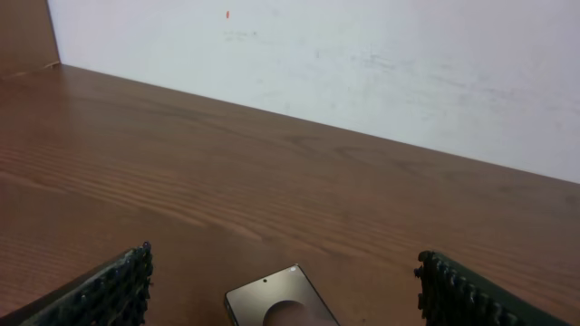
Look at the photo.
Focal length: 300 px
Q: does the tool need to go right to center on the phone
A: No
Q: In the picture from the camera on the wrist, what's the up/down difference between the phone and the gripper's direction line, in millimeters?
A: 145 mm down
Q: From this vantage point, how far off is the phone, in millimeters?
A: 251 mm
